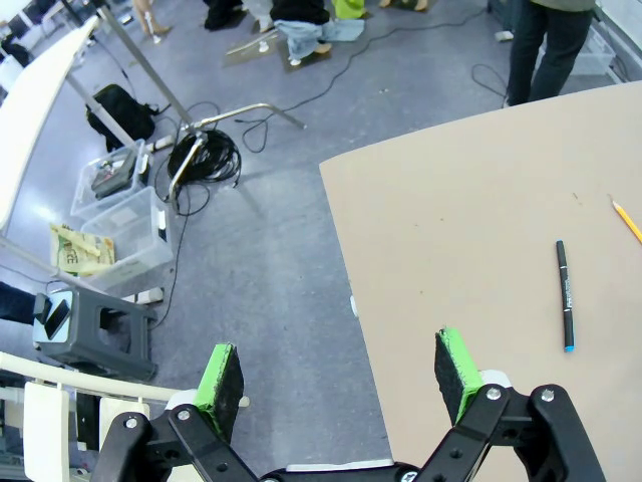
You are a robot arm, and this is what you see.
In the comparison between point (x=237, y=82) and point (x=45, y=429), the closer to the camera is point (x=45, y=429).
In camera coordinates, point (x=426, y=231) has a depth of 0.427 m.
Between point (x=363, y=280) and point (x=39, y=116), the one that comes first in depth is point (x=363, y=280).
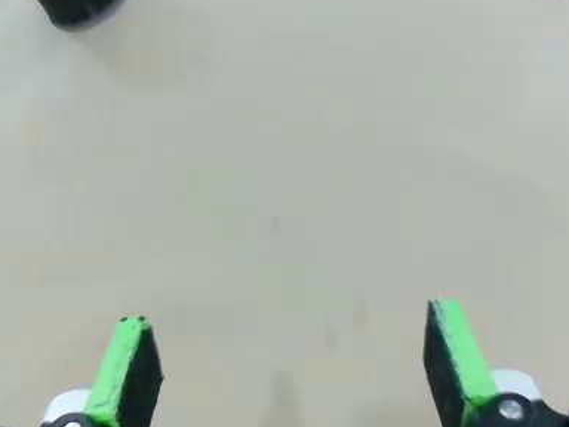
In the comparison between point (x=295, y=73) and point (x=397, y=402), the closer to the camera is point (x=397, y=402).
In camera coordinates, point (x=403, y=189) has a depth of 0.334 m.
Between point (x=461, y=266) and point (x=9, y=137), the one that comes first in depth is point (x=461, y=266).
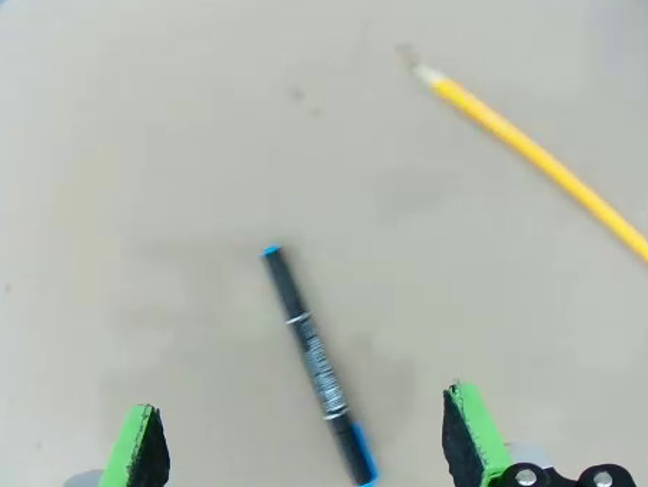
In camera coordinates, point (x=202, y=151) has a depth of 0.247 m.
